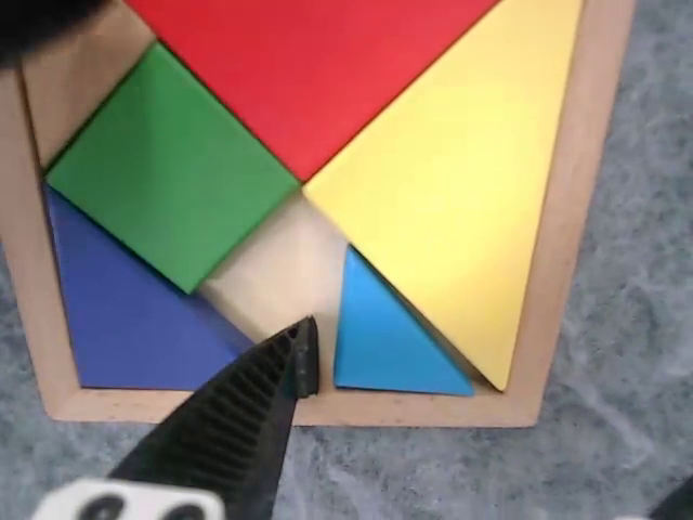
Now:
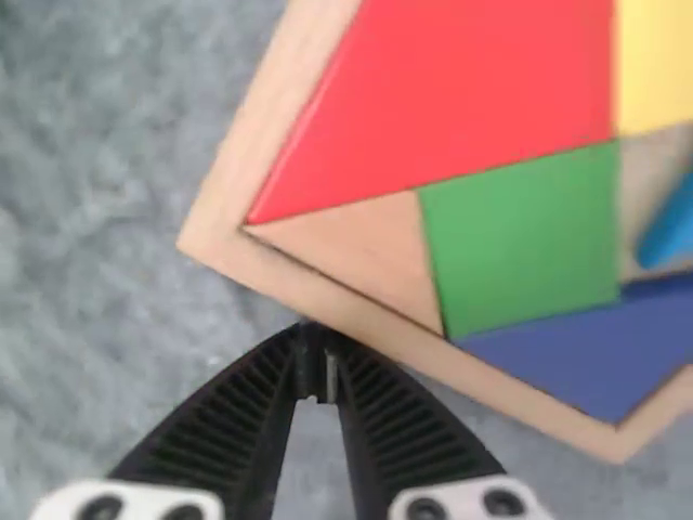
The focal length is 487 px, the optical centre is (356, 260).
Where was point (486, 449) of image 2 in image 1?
on the gripper
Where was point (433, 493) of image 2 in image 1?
out of view
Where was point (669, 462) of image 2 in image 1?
out of view
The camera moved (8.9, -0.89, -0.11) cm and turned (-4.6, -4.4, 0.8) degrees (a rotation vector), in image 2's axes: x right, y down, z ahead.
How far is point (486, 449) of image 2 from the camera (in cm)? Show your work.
Same point in image 1: it moves with the camera, so can't triangulate
Depth ≈ 8.8 cm
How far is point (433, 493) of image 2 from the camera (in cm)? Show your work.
Same point in image 1: out of view, so can't triangulate
Depth ≈ 7.5 cm
